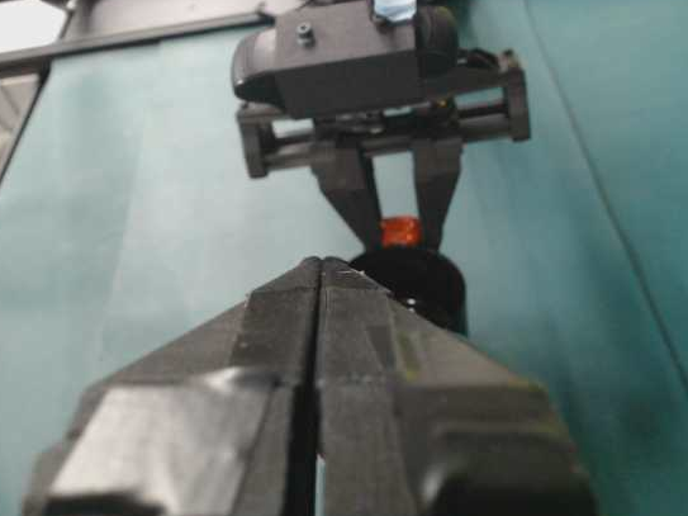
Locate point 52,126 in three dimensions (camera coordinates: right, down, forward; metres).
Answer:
(-0.255, -0.115, 0.699)

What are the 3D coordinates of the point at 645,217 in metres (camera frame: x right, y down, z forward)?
(0.191, -0.026, 0.498)

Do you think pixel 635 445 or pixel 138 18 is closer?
pixel 635 445

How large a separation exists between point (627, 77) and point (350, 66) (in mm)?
377

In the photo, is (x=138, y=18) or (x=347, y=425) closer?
(x=347, y=425)

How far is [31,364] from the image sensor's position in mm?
491

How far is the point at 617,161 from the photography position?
1.780 ft

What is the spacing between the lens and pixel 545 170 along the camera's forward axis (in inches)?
21.58

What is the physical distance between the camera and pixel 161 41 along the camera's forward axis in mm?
785

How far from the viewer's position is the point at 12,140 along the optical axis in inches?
27.09

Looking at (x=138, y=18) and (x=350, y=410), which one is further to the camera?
(x=138, y=18)

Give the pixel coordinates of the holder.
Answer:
[422, 292]

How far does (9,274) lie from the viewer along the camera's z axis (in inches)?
22.04

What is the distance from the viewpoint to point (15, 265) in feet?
1.853

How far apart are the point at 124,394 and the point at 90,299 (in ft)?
1.595

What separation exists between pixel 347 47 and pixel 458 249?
8.61 inches

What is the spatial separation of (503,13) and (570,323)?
0.377 m

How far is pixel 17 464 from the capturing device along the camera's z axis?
436 mm
